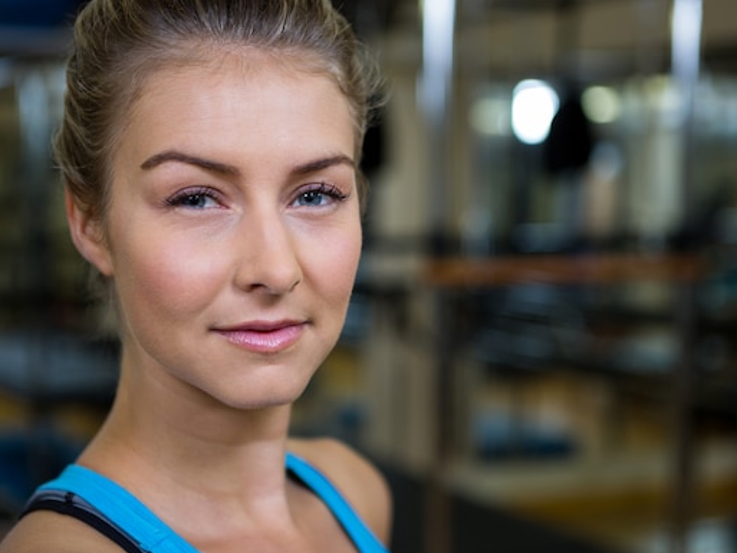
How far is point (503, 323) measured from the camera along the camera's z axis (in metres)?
6.15

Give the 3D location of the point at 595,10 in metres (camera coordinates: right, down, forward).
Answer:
(1.03, -1.20, 5.05)

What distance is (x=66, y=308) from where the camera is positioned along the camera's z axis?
716cm

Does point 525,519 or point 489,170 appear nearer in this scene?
point 525,519

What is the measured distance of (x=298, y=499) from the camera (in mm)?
988

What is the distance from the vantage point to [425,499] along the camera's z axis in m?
3.43

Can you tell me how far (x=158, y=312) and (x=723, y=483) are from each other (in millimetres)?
5127

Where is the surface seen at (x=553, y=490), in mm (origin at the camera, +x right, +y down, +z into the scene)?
(850, 982, 5130)

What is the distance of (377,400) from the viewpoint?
5408 mm

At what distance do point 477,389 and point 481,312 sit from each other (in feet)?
5.05

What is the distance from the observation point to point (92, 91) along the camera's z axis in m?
0.82

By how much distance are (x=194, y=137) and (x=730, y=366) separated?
20.4 feet

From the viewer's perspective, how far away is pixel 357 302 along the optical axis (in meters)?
5.84

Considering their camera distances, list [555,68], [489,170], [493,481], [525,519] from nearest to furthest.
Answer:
1. [525,519]
2. [555,68]
3. [493,481]
4. [489,170]

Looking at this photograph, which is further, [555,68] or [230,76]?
[555,68]

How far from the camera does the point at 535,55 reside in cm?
532

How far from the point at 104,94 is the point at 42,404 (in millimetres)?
3239

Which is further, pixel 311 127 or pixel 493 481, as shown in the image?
pixel 493 481

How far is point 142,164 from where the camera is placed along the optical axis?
0.77 meters

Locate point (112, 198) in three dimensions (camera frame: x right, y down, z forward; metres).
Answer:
(-0.18, -0.05, 0.80)

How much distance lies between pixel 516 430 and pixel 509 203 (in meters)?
2.32

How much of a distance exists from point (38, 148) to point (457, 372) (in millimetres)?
2249

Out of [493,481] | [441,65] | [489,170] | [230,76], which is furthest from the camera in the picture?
[489,170]
